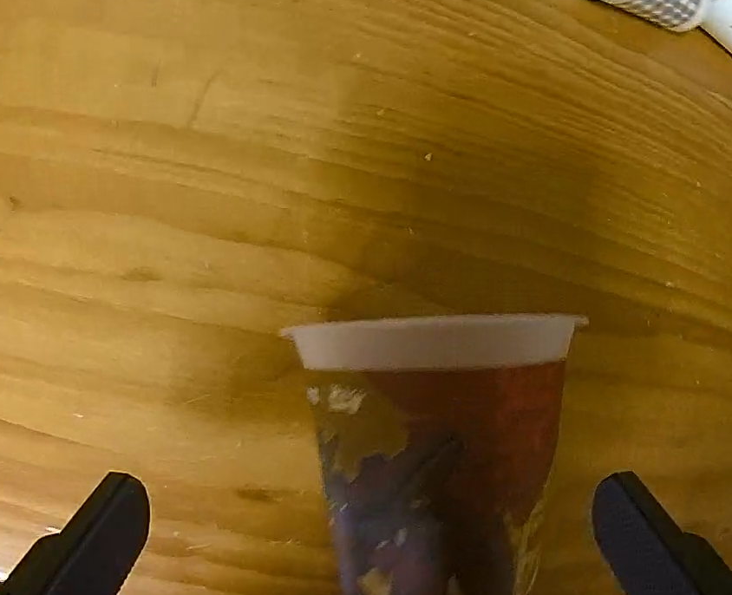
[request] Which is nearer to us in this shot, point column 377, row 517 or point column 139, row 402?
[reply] point column 377, row 517
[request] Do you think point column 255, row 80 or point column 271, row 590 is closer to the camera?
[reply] point column 271, row 590
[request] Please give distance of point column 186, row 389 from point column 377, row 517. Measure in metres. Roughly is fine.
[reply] approximately 0.09 m
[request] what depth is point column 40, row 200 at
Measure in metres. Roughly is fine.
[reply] approximately 0.18 m
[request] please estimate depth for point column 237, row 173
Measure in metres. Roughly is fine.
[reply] approximately 0.20 m
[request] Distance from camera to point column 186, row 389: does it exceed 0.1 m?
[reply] yes
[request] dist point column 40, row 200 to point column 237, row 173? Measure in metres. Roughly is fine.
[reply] approximately 0.08 m
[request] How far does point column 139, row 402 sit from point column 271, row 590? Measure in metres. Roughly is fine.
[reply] approximately 0.08 m
